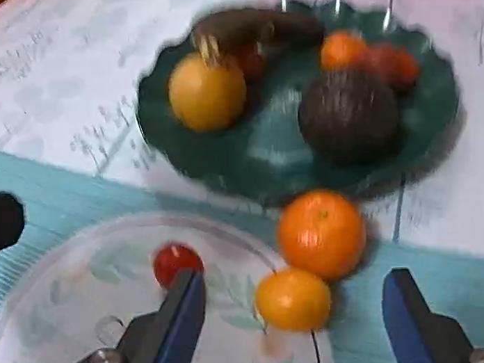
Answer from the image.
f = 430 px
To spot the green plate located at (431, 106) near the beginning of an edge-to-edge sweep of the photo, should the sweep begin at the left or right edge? Right
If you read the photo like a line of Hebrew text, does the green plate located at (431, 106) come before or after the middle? Before
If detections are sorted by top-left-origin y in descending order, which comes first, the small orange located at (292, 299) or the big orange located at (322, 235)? The small orange
